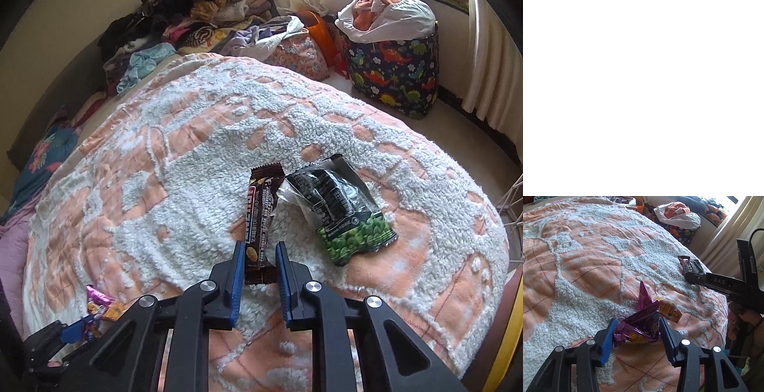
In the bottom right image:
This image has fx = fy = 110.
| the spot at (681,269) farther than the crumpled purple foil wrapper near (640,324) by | 13.9 cm |
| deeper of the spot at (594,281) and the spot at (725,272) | The spot at (725,272) |
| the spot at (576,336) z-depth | 9.4 cm |
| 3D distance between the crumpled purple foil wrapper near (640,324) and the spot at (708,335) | 14.9 cm |
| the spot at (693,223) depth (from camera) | 83.3 cm |
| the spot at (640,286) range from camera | 13.0 cm |
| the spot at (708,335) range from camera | 17.3 cm |
